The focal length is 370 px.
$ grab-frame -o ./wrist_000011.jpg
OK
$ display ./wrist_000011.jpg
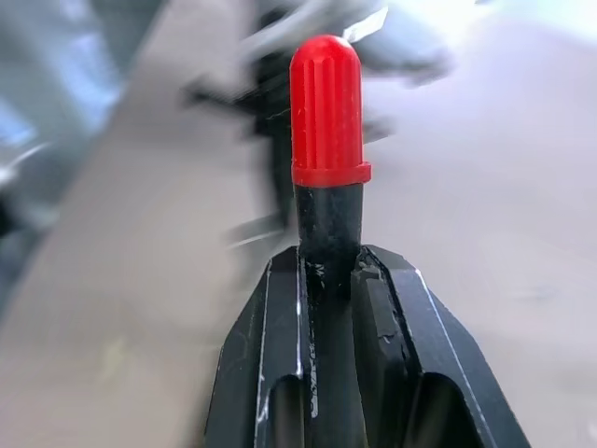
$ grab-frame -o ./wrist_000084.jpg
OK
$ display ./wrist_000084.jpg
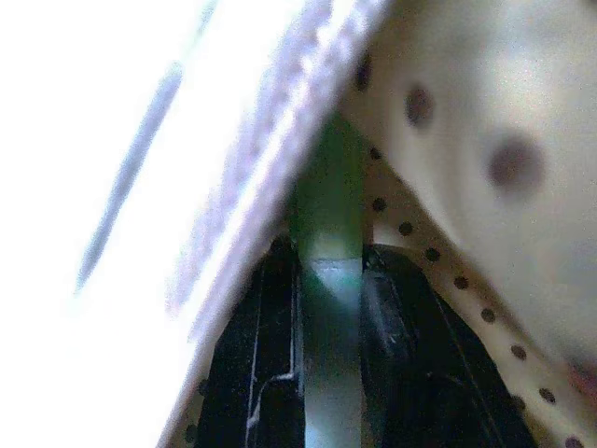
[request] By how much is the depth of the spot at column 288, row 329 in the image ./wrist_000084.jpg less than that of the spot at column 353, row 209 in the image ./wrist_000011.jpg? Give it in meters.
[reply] 0.023 m
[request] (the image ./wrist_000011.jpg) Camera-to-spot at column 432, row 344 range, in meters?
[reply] 0.061 m
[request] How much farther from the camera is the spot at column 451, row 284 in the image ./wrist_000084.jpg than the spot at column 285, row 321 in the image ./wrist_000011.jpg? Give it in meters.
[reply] 0.026 m
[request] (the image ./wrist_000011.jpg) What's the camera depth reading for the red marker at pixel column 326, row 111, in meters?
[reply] 0.083 m
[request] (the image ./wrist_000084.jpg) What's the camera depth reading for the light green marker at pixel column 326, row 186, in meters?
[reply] 0.078 m
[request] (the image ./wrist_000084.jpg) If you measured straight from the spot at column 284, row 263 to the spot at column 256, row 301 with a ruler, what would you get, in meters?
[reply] 0.012 m
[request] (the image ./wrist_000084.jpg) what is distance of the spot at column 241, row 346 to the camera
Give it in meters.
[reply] 0.064 m
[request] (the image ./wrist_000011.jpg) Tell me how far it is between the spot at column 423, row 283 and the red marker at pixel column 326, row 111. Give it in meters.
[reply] 0.042 m
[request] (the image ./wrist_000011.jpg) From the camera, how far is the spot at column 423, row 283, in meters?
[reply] 0.074 m
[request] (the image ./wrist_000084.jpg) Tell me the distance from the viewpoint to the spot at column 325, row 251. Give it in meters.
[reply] 0.082 m
